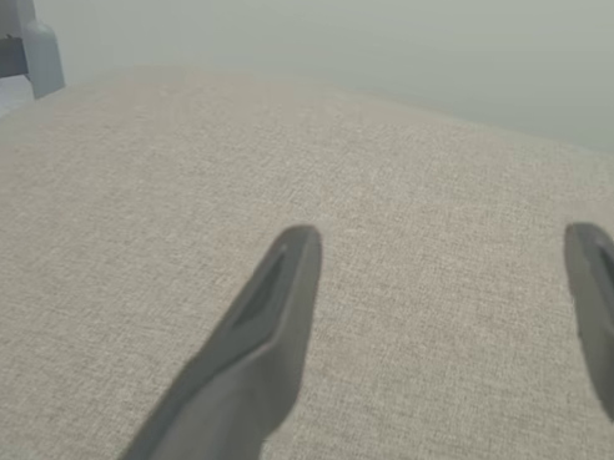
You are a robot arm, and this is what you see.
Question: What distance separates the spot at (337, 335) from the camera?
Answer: 9.7 inches

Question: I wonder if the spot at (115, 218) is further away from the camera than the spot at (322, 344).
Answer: Yes

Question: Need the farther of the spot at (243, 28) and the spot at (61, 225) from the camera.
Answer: The spot at (243, 28)

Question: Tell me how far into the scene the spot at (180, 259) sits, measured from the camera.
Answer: 11.2 inches

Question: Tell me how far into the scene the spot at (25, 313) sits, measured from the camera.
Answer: 10.4 inches

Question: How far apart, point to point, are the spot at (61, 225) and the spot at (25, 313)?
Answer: 2.2 inches

